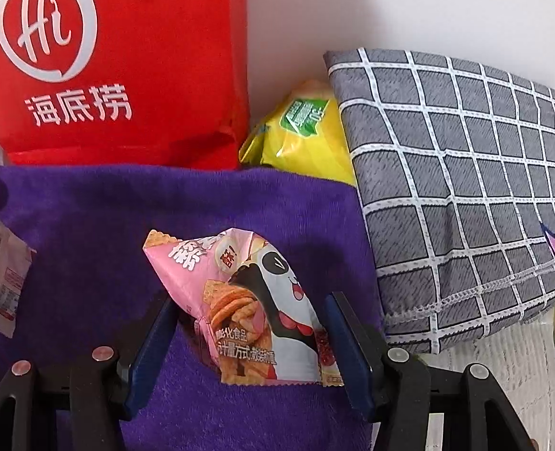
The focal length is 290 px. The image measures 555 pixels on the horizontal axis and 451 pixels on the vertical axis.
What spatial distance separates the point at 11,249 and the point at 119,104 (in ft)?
0.447

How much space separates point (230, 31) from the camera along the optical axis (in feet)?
0.423

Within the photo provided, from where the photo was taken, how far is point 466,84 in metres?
0.203

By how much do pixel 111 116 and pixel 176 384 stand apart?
0.172 meters

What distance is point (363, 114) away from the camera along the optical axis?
0.193m

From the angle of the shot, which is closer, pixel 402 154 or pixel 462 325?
pixel 462 325

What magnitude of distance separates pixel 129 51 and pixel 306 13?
16.1cm

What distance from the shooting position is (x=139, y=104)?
0.155 m

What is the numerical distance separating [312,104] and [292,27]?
0.080 m

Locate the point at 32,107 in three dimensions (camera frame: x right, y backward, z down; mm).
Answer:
(-175, -145, -86)

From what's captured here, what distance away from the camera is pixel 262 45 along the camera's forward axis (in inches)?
9.03

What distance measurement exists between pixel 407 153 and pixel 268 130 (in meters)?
0.101

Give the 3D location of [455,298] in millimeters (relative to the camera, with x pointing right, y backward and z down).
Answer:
(110, -154, 45)

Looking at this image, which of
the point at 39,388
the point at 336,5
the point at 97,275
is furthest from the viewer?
the point at 336,5

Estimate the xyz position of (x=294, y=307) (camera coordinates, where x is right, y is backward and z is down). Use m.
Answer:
(0.007, -0.107, 0.030)

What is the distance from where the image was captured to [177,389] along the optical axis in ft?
0.468

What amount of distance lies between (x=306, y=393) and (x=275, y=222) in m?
0.111

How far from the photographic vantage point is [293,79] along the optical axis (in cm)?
25.8

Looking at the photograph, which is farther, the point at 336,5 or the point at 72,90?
the point at 336,5

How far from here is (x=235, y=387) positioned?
0.147m

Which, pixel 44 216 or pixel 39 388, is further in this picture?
pixel 44 216

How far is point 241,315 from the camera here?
0.302 feet

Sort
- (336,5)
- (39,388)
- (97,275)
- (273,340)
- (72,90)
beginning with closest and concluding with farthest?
(39,388)
(273,340)
(72,90)
(97,275)
(336,5)
